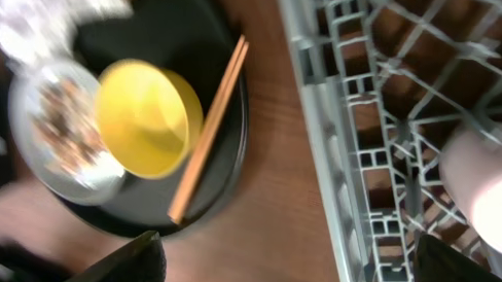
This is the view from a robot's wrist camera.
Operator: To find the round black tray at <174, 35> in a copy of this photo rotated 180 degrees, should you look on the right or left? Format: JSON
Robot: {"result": "right"}
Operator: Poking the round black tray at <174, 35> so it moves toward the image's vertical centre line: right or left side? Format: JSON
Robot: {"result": "left"}
